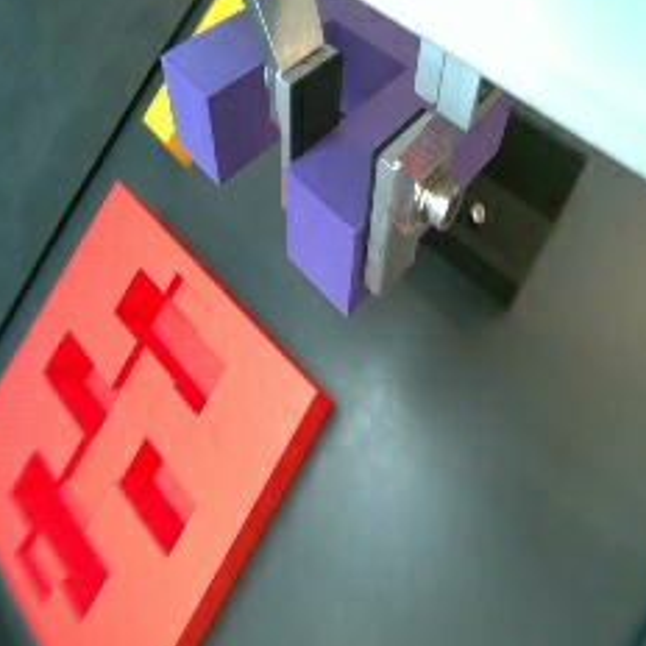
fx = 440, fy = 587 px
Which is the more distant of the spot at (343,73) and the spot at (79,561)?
spot at (79,561)

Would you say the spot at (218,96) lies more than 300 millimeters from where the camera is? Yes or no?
no

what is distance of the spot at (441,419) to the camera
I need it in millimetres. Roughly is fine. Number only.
321

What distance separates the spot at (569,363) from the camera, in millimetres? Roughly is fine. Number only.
305

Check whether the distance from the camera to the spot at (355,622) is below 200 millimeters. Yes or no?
no

